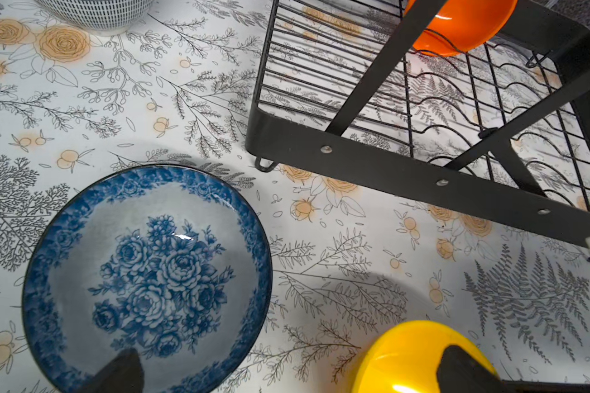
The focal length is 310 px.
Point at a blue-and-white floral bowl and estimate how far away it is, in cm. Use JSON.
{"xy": [148, 271], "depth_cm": 19.9}
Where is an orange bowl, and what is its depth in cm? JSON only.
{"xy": [477, 9], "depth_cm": 34.4}
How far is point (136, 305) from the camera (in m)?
0.19
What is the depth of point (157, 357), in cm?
17.4
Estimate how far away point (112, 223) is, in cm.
18.5
